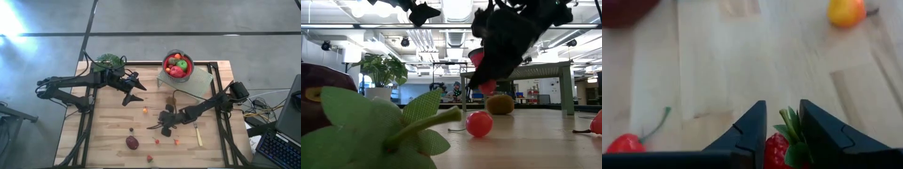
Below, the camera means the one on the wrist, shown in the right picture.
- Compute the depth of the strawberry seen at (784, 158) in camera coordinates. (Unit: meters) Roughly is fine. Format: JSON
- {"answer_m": 0.09}
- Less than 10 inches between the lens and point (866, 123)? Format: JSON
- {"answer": true}
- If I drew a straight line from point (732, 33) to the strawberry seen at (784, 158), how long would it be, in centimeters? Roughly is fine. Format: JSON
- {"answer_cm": 14}
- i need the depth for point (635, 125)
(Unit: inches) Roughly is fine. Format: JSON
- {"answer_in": 7}
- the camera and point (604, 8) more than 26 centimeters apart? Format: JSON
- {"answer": false}
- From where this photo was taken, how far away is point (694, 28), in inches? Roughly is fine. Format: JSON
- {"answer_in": 8}
